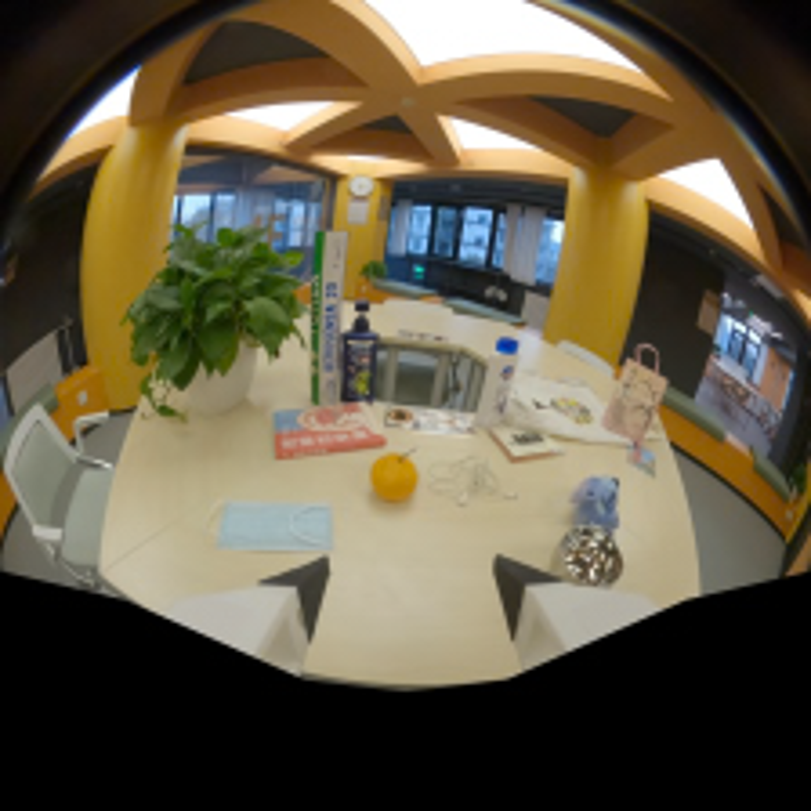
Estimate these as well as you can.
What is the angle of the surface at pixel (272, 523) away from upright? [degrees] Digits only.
90
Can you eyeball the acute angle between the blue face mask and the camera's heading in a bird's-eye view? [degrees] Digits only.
74
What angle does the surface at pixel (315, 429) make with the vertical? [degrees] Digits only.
89
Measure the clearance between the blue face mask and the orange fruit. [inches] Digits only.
3
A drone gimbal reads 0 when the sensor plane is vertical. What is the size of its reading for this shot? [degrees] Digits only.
29
